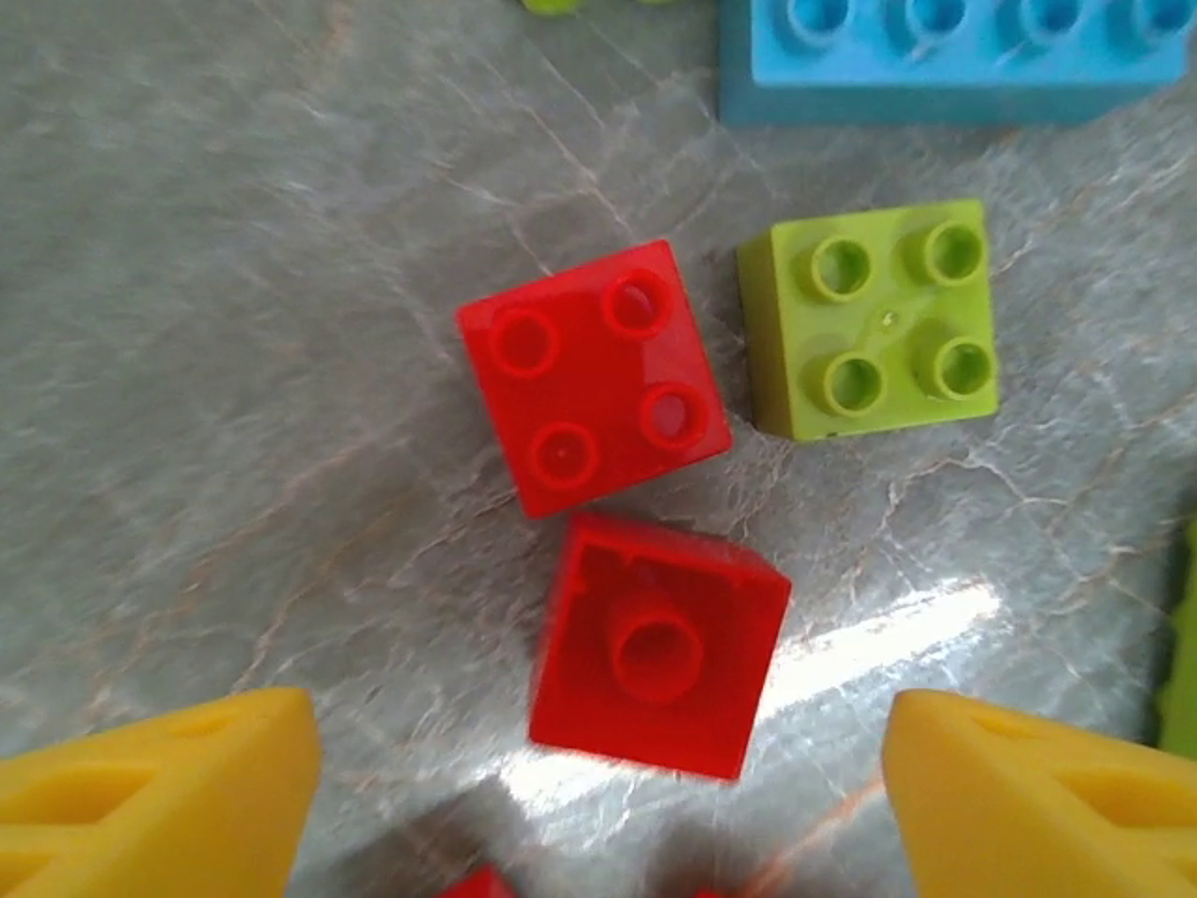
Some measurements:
Q1. Assuming the camera doesn't move, which way should the blue brick at x=799, y=60 be pushed sideways so it sits in the horizontal centre of the image?
A1. left

Q2. Tell me whether the lime green lego at x=866, y=304 needs to go down or up in the image to reach the blue brick at x=799, y=60.
A2. up

Q3. Is the lime green lego at x=866, y=304 small enough across to fit between gripper fingers set to 5.6 cm? Reply YES or NO.
A3. YES

Q4. Does the lime green lego at x=866, y=304 need moving right or left to be centred horizontally in the frame?
A4. left

